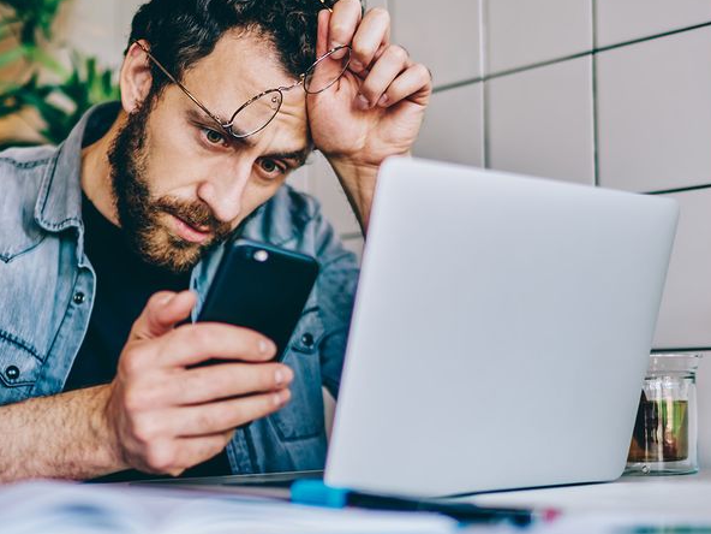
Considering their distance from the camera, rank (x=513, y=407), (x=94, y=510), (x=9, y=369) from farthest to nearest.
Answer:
(x=9, y=369) > (x=513, y=407) > (x=94, y=510)

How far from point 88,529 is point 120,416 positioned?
0.38m

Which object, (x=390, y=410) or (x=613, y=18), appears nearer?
(x=390, y=410)

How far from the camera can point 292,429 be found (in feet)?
4.84

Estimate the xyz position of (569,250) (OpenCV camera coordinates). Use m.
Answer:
(0.16, -0.01, 0.79)

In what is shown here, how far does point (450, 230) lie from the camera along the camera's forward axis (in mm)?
698

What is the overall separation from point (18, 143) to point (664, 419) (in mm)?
1559

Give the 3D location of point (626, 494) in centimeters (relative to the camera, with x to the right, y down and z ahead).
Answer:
(23, 19, 85)

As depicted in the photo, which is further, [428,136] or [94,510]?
[428,136]

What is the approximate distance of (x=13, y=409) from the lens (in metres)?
0.93

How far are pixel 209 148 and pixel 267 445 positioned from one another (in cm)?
43

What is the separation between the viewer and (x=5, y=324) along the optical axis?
1.32 m

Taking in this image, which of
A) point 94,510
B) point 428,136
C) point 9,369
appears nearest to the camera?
point 94,510

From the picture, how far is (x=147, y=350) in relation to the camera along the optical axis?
793mm

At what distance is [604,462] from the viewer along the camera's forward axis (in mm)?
938

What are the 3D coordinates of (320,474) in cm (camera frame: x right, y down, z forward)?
(-4, 25, 120)

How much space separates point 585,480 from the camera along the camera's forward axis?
934mm

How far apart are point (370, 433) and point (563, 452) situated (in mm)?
264

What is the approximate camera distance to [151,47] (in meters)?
1.49

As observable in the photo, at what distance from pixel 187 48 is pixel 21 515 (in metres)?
1.09

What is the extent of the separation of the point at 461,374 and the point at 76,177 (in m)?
0.85

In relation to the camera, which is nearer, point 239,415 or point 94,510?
point 94,510

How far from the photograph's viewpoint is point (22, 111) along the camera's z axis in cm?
225
